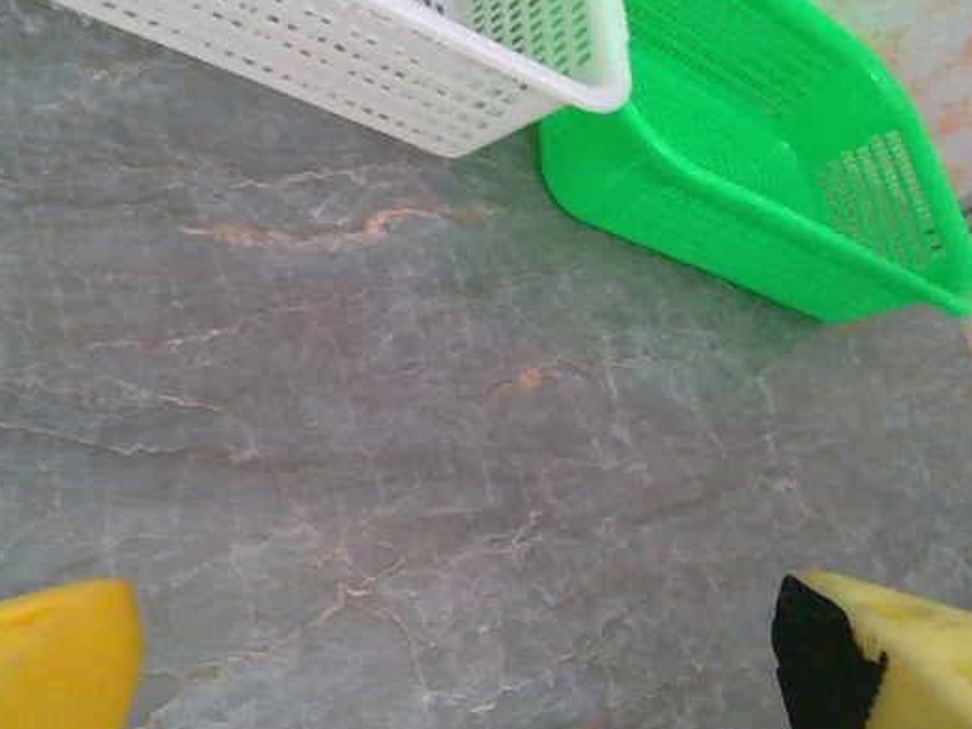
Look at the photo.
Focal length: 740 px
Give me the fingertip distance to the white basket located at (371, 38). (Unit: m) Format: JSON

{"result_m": 0.274}

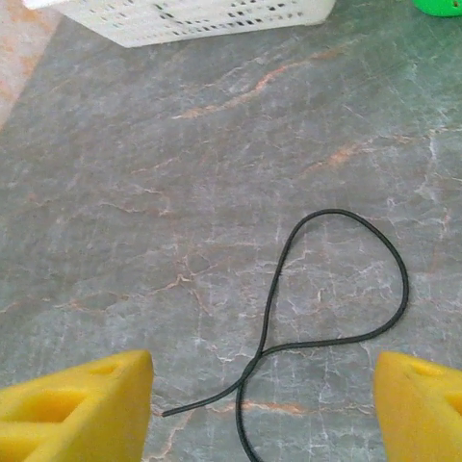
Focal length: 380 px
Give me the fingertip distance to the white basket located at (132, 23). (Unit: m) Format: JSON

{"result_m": 0.398}

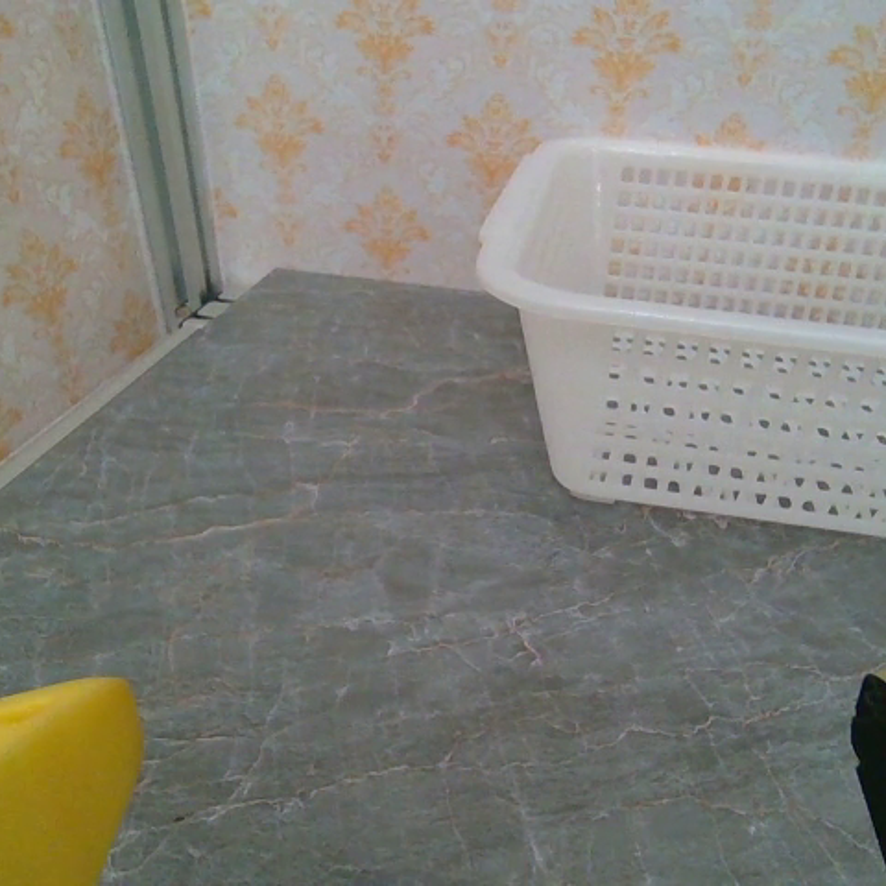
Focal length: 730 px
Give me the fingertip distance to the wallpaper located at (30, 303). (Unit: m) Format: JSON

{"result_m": 0.413}

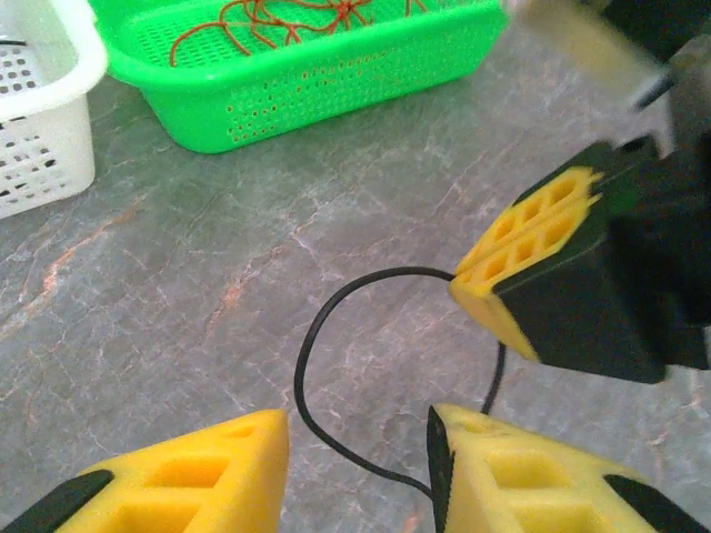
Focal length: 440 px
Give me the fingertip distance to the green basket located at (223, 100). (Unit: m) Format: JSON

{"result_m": 0.246}

